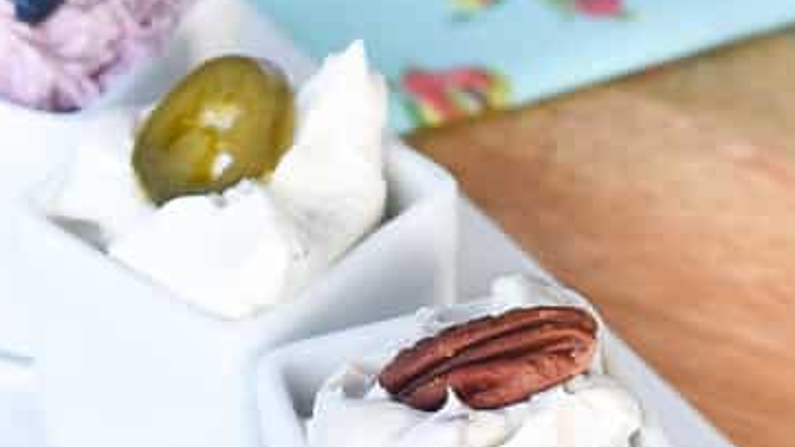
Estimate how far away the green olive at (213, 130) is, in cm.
102.3
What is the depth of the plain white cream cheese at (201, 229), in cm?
101.8
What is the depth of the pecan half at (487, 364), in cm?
98.6
